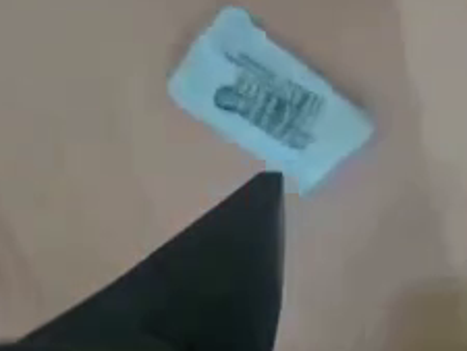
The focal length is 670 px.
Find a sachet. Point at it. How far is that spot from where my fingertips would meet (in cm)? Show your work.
Where the fingertips would meet: pixel (394, 199), depth ~ 10.9 cm
Sachet: pixel (270, 117), depth ~ 20.4 cm
Ahead = object depth - fingertip depth = 20.4 - 10.9 = 9.5 cm
Right of the fingertips ~ -2.8 cm
Down from the fingertips ~ -0.9 cm
Straight-line distance = sqrt(ahead**2 + right**2 + down**2) = sqrt(9.5**2 + (-2.8)**2 + (-0.9)**2) = 9.9 cm
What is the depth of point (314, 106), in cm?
20.4
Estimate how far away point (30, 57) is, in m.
0.194
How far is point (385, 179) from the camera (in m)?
0.215
